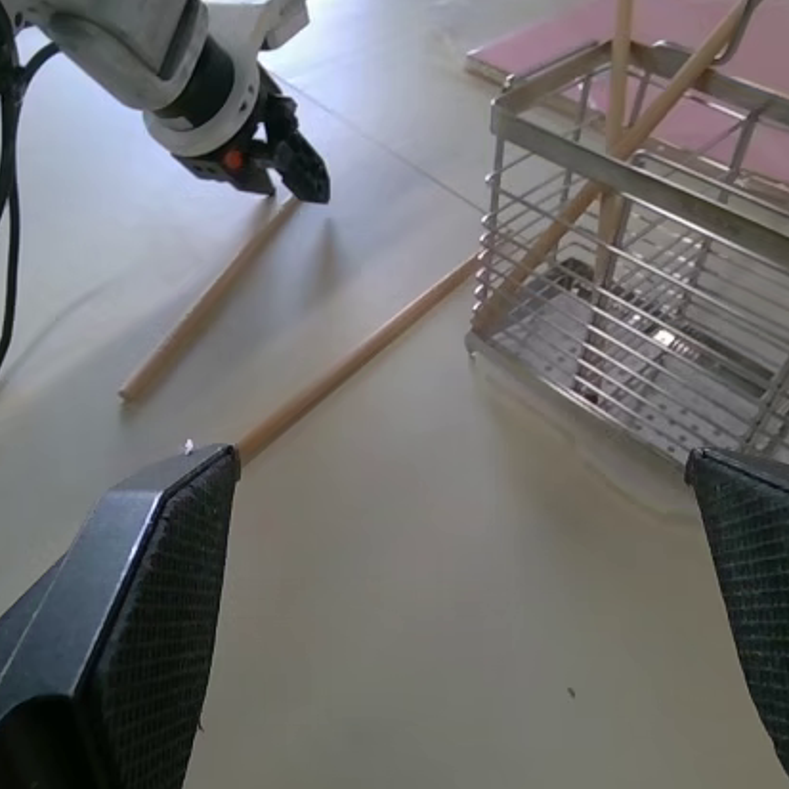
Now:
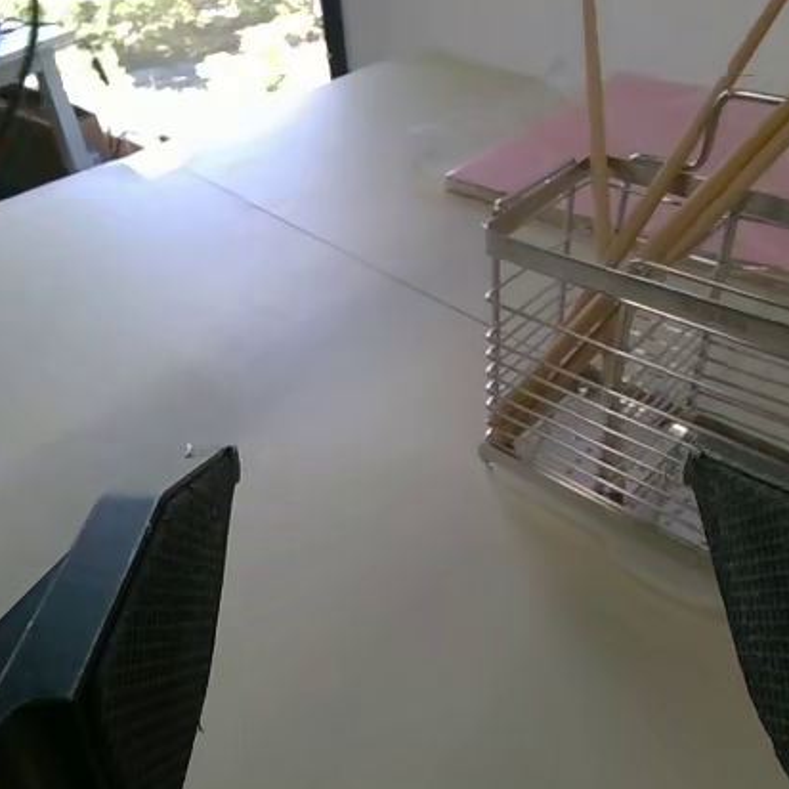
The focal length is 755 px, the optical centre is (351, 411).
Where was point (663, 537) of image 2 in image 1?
[636, 443]
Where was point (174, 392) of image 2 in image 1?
[165, 254]
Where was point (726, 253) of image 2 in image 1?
[739, 157]
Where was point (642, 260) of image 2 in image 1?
[652, 154]
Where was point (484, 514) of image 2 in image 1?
[462, 403]
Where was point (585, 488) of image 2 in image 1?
[565, 387]
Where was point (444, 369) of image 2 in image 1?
[439, 256]
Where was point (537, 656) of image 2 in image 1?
[496, 540]
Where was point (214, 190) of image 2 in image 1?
hidden
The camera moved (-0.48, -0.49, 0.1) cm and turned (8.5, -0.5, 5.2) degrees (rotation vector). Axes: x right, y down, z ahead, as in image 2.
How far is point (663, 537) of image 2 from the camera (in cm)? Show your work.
Same point in image 1: (636, 443)
Lens distortion: small
With the camera's turn undone = (636, 443) rotated by (-8.5, 0.5, -5.2) degrees = (655, 530)
Shift in x = 655 - 663 = -8 px, too small to triangulate
Depth ≈ 33.5 cm
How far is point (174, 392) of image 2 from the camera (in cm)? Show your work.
Same point in image 1: (165, 254)
Lens distortion: small
With the camera's turn undone = (165, 254) rotated by (-8.5, 0.5, -5.2) degrees = (167, 385)
Shift in x = 167 - 174 = -7 px, too small to triangulate
Depth ≈ 45.4 cm
